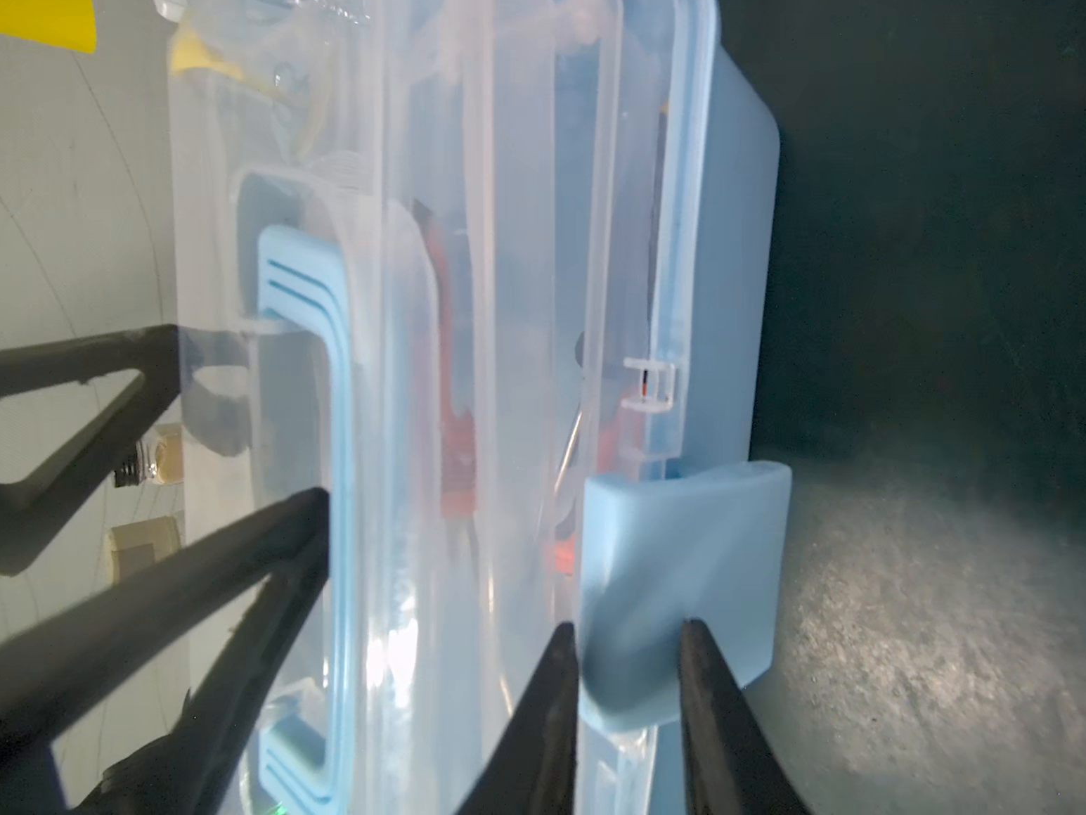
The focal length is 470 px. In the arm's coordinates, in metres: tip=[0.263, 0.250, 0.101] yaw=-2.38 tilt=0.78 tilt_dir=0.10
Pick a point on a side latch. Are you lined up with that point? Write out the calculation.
Side latch: at (691, 548)
Where the gripper would land if lowered vertically: (611, 658)
Offset right in the picture: about 0.012 m
Offset up in the picture: about 0.022 m
Picture right, in the arm's axes = (cos(yaw), sin(yaw)) = (cos(-2.38), sin(-2.38)) = (-0.724, -0.690)
Picture up, in the arm's axes = (-sin(yaw), cos(yaw)) = (0.690, -0.724)
Move = offset right * picture right + offset up * picture up = 0.012 * (-0.724, -0.690) + 0.022 * (0.690, -0.724) = (0.006, -0.024) m
Target = tip + move = (0.263, 0.250) + (0.006, -0.024) = (0.269, 0.226) m
Length of the move = sqrt(0.006^2 + (-0.024)^2) = 0.025 m
Lined up (within 0.02 m)? 0.025 >= 0.02, so no
